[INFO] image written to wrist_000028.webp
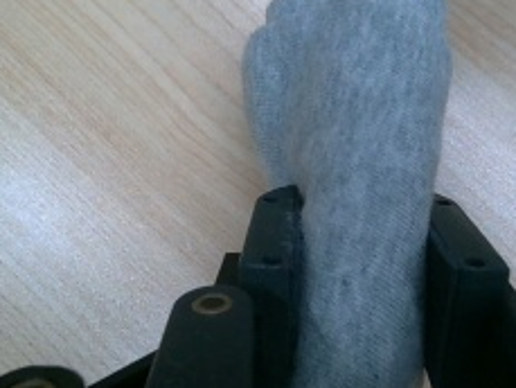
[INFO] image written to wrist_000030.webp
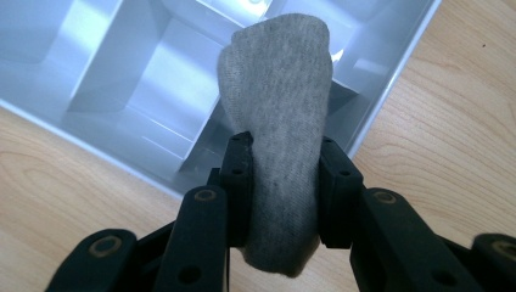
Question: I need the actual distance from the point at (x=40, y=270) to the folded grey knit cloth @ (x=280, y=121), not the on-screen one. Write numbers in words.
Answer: twenty-two centimetres

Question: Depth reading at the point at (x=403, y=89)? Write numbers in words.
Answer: nineteen centimetres

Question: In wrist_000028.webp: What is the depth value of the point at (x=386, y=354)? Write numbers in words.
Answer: eight centimetres

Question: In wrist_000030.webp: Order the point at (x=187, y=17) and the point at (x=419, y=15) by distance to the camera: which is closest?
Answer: the point at (x=419, y=15)

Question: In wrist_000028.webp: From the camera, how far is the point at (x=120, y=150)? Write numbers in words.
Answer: thirteen centimetres

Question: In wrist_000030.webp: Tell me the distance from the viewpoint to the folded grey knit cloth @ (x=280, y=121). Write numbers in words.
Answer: eight centimetres

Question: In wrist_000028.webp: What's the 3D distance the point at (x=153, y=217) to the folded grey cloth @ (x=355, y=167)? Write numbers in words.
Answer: seven centimetres

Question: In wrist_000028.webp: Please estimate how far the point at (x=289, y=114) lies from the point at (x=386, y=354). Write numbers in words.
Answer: five centimetres

